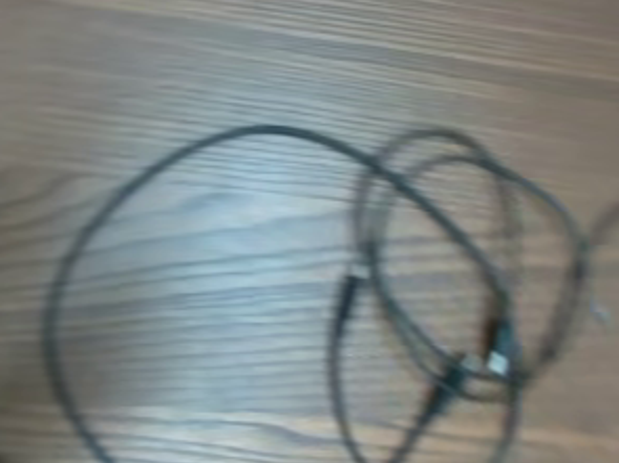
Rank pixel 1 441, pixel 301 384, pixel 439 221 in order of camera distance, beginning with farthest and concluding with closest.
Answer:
pixel 439 221 > pixel 301 384 > pixel 1 441

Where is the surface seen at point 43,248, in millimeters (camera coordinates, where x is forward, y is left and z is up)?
(342, 138, -9)

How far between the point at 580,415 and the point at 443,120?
20.0 centimetres

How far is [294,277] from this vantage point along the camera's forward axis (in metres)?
0.38

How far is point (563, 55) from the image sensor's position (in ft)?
1.43

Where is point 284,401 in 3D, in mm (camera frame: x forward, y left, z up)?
(375, 15, -94)

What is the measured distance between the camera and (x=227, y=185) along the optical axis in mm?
372

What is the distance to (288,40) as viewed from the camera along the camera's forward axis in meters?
0.39

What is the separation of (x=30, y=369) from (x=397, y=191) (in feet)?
0.73

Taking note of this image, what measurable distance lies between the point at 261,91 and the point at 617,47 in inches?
9.20

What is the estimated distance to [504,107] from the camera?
1.387ft

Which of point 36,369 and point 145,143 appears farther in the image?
point 145,143

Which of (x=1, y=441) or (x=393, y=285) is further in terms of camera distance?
(x=393, y=285)

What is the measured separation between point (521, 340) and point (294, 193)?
16.5 centimetres

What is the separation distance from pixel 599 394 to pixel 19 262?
0.35 meters

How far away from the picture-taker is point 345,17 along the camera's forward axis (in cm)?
39.6

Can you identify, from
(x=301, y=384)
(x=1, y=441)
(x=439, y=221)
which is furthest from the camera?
(x=439, y=221)

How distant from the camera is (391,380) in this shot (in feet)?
1.29

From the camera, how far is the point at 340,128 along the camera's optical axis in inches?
15.43

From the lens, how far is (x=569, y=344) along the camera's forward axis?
42.8cm

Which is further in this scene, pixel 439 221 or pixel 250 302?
pixel 439 221

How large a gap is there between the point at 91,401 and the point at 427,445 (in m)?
0.19

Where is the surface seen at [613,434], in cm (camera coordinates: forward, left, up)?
(43.5, -18.9, -12.7)
